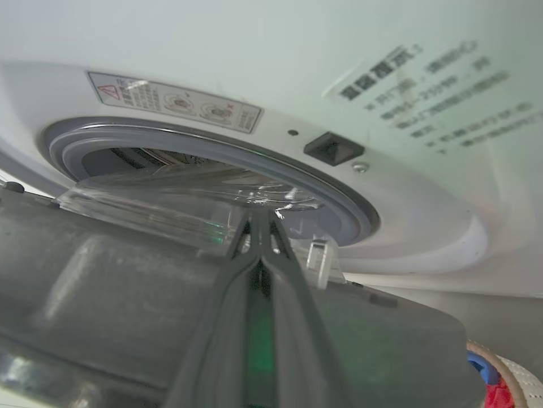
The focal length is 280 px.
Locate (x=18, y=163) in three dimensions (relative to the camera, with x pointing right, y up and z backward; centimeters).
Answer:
(-26.9, 4.3, -27.5)

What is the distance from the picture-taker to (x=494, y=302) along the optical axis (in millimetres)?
454

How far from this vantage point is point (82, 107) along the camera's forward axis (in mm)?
146

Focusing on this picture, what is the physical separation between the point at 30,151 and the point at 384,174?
0.961 ft

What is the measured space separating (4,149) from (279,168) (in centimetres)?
26.7

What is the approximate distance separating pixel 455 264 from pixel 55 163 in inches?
15.54

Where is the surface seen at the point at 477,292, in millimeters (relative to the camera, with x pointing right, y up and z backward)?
(324, -139, -449)

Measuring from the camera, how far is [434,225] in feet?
0.733

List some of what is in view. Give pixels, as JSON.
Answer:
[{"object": "lettering", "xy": [431, 94]}, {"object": "gasket", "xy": [343, 195]}]

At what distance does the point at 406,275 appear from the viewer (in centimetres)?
40.4

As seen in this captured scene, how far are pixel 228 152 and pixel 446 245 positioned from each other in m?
0.221

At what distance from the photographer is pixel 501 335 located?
17.25 inches

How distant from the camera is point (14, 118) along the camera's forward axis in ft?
0.580

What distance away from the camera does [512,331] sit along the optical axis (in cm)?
43.3

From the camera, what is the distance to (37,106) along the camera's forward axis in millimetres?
154
